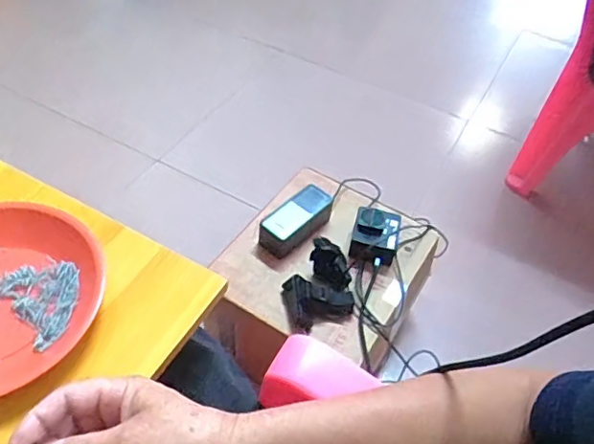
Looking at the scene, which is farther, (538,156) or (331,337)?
(538,156)

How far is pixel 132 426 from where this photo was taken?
337mm

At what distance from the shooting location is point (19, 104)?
55.19 inches

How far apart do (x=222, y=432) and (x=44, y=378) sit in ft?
0.569

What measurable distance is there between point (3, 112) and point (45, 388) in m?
1.212

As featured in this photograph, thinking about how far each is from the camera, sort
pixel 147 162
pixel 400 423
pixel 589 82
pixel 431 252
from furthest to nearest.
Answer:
pixel 147 162 > pixel 589 82 > pixel 431 252 > pixel 400 423

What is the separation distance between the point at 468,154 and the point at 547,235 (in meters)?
0.358

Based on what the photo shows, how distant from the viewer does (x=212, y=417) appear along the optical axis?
35.6cm

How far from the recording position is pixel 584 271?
1690 millimetres

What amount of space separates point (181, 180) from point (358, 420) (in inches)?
40.24

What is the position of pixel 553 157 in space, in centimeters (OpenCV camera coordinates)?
(62.7, -15.8, 132.0)

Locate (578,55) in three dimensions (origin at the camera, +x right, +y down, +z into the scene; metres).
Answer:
(0.574, -0.339, 1.102)

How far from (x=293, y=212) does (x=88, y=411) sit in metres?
0.524

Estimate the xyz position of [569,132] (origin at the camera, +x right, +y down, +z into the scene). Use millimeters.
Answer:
(647, -213, 1281)

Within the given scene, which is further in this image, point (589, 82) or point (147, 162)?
point (147, 162)

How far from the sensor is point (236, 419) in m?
0.362

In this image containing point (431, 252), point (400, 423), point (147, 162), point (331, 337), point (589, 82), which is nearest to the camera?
point (400, 423)

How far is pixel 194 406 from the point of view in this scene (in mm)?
360

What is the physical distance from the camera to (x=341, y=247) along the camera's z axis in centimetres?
87.2

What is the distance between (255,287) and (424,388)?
1.478 feet

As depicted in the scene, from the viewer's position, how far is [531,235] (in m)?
1.552

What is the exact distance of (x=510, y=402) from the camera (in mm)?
383

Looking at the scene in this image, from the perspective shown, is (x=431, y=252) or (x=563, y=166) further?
(x=563, y=166)
